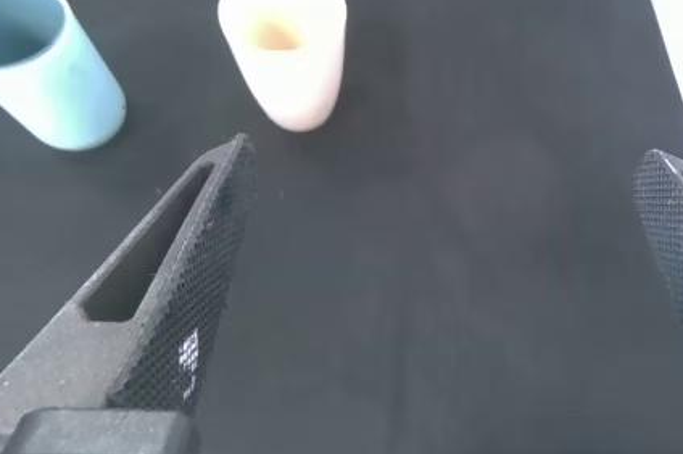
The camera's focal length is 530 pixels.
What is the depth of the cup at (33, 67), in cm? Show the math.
Actual size: about 7.1 cm
Edge pixels: (1, 106), (75, 18)
Apparent size = sqrt((75 - 1)^2 + (106 - 18)^2) = 115 px
Depth = focal length * actual size / apparent size = 530 * 7.1 / 115 = 32.7 cm
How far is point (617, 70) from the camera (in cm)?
44.9
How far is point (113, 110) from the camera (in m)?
0.376
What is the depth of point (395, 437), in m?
0.313
